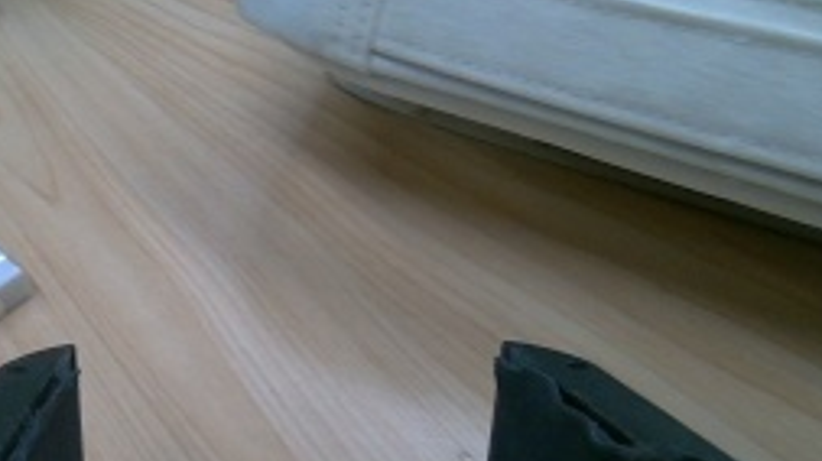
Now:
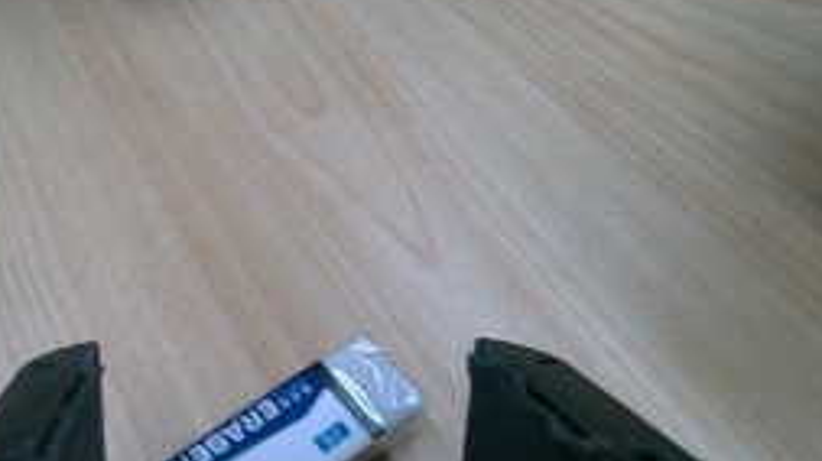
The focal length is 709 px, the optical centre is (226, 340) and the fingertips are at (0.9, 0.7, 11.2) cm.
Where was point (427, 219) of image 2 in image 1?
[55, 176]
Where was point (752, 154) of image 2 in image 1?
[264, 116]
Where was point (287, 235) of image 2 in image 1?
out of view
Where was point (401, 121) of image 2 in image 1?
[49, 121]
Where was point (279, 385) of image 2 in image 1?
out of view
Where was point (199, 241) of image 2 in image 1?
out of view
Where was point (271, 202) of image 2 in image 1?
out of view
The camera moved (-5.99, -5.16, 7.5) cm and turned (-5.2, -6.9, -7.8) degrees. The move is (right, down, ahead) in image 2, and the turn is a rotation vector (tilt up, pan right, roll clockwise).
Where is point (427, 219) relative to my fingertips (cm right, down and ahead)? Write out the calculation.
Match in image 1: (55, 176)
Lens distortion: small
Without the rotation = (55, 176) rotated by (5.2, 6.9, 7.8) degrees = (168, 94)
Disparity in x = 168 − 427 = -259 px
Pixels from centre = 168 − 226 = -58 px
Depth = (focal length × move right − pixels from centre × move ahead) ÷ disparity = (709 × (-5.99) − (-58) × 7.5) ÷ (-259) = (-4246.91 − (-435)) ÷ (-259) = -3811.91 ÷ (-259) = 14.7 cm
Right of the camera = (x − centre x) × depth ÷ focal length = (427 − 226) × 14.7 ÷ 709 = 4.2 cm
Down from the camera = (y − centre y) × depth ÷ focal length = (219 − 340) × 14.7 ÷ 709 = -2.5 cm
From the fingertips = (right, down, depth) − fingertips = (4.2, -2.5, 14.7) − (0.9, 0.7, 11.2) = (3.3, -3.2, 3.5) cm
Would closing now pinch that exact spot? no
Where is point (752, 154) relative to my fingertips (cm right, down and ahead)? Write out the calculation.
Match in image 1: (264, 116)
Lens distortion: small
Without the rotation = (264, 116) rotated by (5.2, 6.9, 7.8) degrees = (390, 52)
Disparity in x = 390 − 752 = -362 px
Pixels from centre = 390 − 226 = 164 px
Depth = (focal length × move right − pixels from centre × move ahead) ÷ disparity = (709 × (-5.99) − 164 × 7.5) ÷ (-362) = (-4246.91 − 1230) ÷ (-362) = -5476.91 ÷ (-362) = 15.1 cm
Right of the camera = (x − centre x) × depth ÷ focal length = (752 − 226) × 15.1 ÷ 709 = 11.2 cm
Down from the camera = (y − centre y) × depth ÷ focal length = (154 − 340) × 15.1 ÷ 709 = -4.0 cm
From the fingertips = (right, down, depth) − fingertips = (11.2, -4.0, 15.1) − (0.9, 0.7, 11.2) = (10.3, -4.7, 3.9) cm
Would closing now pinch that exact spot? no
